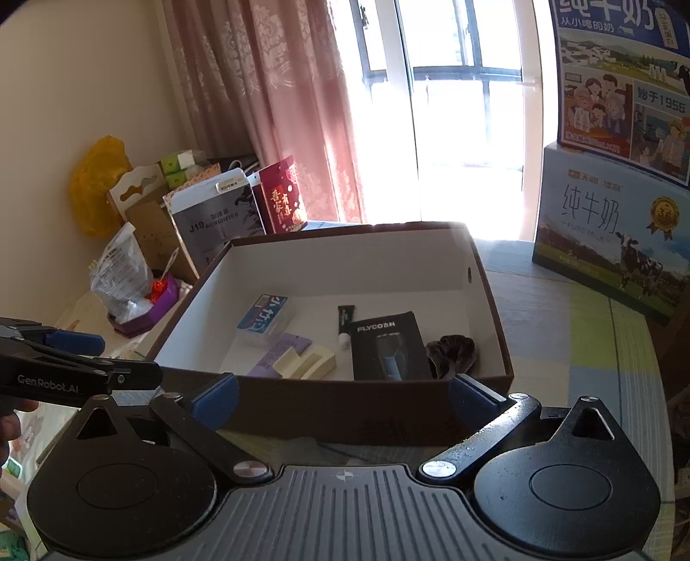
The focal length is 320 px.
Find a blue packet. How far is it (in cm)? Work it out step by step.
Location: (263, 319)
Endpoints: (248, 344), (285, 296)
Size in pixels = √((285 − 248)² + (344 − 296)²) = 61 px
Actual size ≈ 8.7 cm
Depth = focal length × actual size / size in pixels = 320 × 8.7 / 61 = 45.6 cm
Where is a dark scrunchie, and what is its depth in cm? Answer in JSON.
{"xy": [451, 352], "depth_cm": 33.8}
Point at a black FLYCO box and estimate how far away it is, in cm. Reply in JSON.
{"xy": [386, 345], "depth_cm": 34.8}
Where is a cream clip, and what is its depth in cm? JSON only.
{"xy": [308, 363], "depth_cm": 37.6}
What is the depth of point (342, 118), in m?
1.29
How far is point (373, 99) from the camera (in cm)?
138.8
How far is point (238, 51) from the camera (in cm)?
119.2
